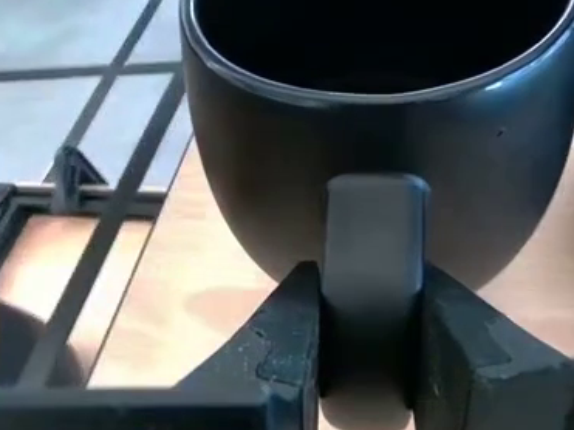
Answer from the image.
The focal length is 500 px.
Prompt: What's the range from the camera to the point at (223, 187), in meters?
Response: ~0.118 m

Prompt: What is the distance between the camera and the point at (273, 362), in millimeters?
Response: ~64 mm

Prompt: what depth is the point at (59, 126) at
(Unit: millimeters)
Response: ~1777 mm

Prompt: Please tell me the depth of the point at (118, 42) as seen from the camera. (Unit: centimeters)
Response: ~199.5 cm

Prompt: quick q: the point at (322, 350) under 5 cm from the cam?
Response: Nope

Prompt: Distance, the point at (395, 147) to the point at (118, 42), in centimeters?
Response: ~213.6 cm

